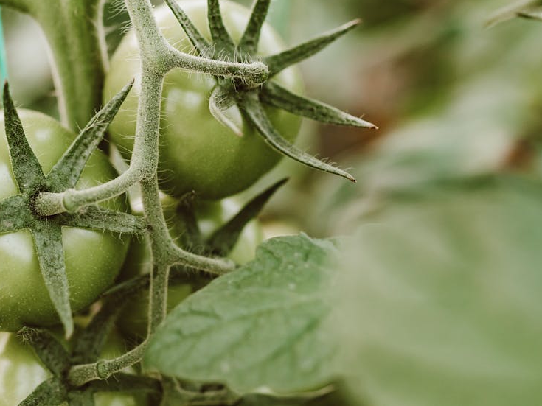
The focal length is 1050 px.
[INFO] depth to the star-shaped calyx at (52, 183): 27.5 centimetres.
